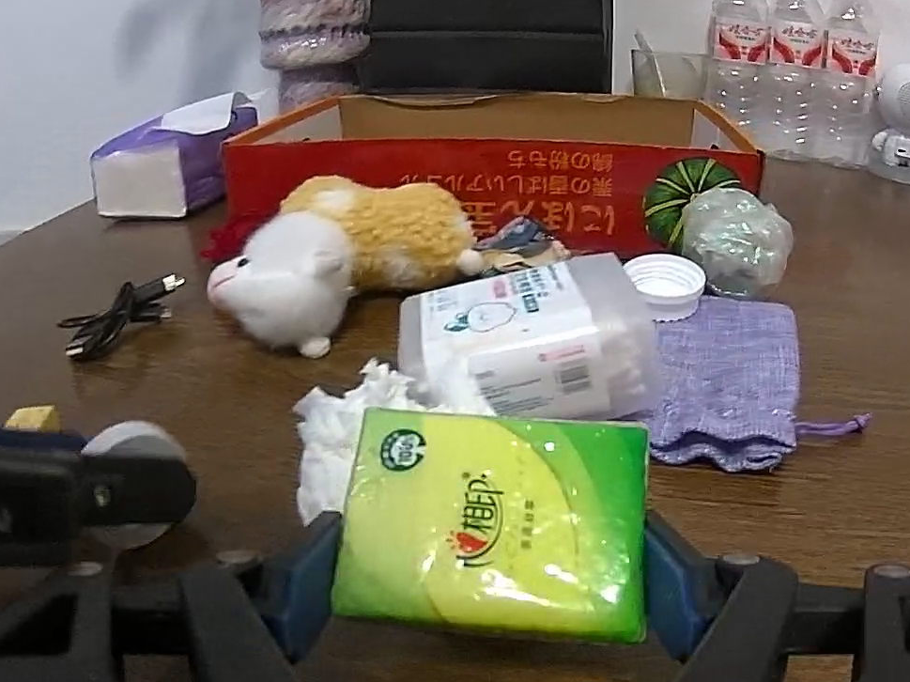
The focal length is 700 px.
From the camera's viewpoint, would 'go right of the green tissue pack' be a good hint for finding the plush toy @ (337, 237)?
no
If we keep only the pixel columns to the right of the green tissue pack's center, is the plush toy's center kept?
no
If both were identical tools, which would look smaller to this wrist camera, the plush toy or the green tissue pack?
the plush toy
